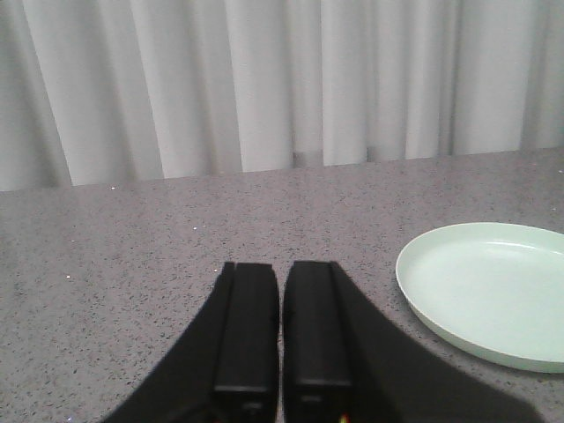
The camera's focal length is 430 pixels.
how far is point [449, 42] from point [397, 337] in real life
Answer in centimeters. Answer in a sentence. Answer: A straight line from point [397, 337] to point [449, 42] would be 68 centimetres long.
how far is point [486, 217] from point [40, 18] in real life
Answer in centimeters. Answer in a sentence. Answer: A straight line from point [40, 18] to point [486, 217] would be 66 centimetres long.
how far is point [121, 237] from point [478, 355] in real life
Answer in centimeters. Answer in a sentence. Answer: A straight line from point [478, 355] to point [121, 237] would be 41 centimetres long.
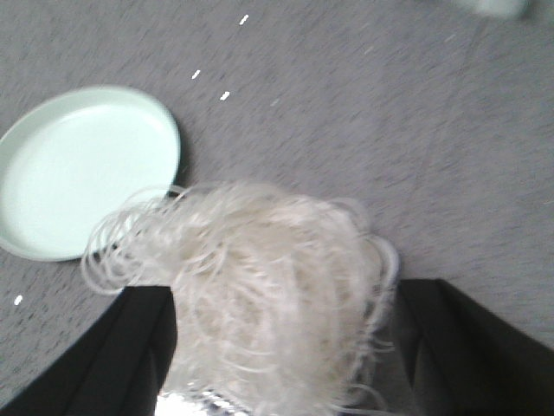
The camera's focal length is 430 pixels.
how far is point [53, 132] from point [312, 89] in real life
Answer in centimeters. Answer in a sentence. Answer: A straight line from point [312, 89] to point [53, 132] would be 26 centimetres long.
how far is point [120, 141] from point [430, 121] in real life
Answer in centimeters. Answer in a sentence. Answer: A straight line from point [430, 121] to point [120, 141] would be 29 centimetres long.
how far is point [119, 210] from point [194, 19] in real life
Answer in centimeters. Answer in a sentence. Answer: A straight line from point [194, 19] to point [119, 210] would be 25 centimetres long.
